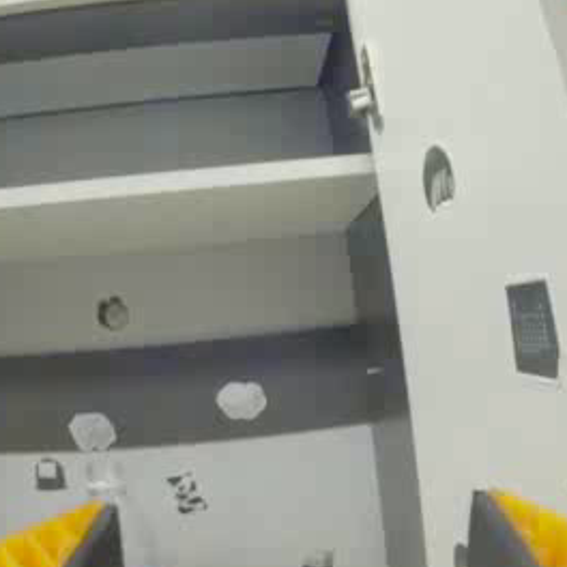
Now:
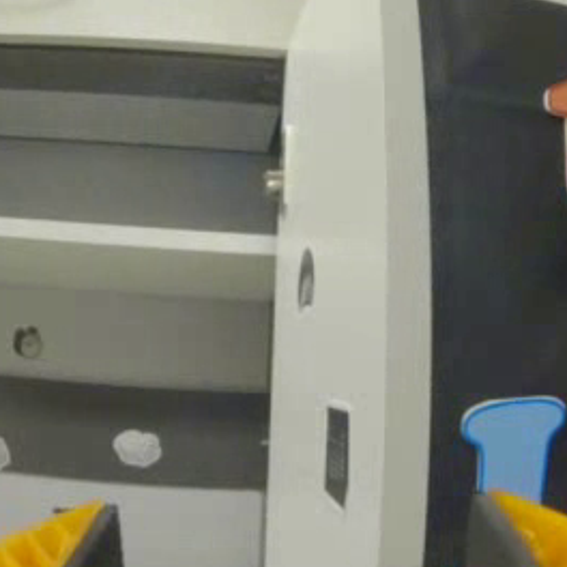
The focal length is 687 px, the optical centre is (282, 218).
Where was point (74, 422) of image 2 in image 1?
[173, 385]
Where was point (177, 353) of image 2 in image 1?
[264, 298]
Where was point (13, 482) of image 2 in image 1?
[121, 458]
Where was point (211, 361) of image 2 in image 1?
[300, 300]
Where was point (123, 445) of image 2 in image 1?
[227, 400]
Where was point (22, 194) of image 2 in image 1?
[79, 166]
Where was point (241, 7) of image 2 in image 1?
out of view
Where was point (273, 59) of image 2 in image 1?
out of view
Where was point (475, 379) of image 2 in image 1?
hidden
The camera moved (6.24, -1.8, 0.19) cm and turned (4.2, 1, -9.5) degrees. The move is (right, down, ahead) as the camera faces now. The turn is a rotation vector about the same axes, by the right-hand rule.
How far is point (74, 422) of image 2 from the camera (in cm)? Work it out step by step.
In image 1: (173, 385)
Lens distortion: too large to triangulate
Estimated depth ≈ 69.1 cm
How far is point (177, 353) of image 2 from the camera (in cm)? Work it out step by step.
In image 1: (264, 298)
Lens distortion: too large to triangulate
Estimated depth ≈ 73.0 cm
